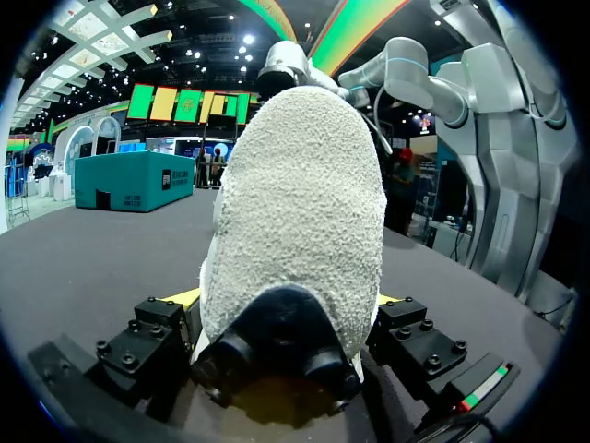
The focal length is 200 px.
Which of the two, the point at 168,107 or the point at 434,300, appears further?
the point at 168,107

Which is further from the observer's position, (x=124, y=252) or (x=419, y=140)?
(x=419, y=140)

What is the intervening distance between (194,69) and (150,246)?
19.701 ft

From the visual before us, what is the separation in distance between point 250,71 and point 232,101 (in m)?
3.29

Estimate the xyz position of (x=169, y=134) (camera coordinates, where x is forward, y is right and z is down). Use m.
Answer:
(4.364, -3.359, -2.436)

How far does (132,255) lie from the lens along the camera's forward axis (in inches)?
6.92

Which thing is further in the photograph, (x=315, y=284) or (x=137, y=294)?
(x=137, y=294)

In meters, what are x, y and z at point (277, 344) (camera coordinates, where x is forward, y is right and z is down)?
(0.050, -0.003, 0.037)

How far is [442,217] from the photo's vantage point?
3.897 feet

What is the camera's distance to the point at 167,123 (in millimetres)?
4218

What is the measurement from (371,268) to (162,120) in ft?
20.00

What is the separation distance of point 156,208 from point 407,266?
53.4 centimetres

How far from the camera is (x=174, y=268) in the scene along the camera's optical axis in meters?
0.17

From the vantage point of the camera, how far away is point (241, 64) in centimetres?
397.5

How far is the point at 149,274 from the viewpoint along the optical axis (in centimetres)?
15.1

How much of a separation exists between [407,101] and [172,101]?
590.8 cm

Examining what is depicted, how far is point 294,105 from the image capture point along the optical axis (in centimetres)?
6.6

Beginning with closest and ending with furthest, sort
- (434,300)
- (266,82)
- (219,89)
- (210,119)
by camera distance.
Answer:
(434,300), (266,82), (210,119), (219,89)

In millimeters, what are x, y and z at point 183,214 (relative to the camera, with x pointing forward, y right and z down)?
(389, -231, -14)

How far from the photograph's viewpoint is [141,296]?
11.7 centimetres

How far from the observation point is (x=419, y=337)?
0.167 ft

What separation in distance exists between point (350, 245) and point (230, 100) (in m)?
3.00

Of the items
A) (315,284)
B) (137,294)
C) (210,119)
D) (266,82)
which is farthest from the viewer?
(210,119)
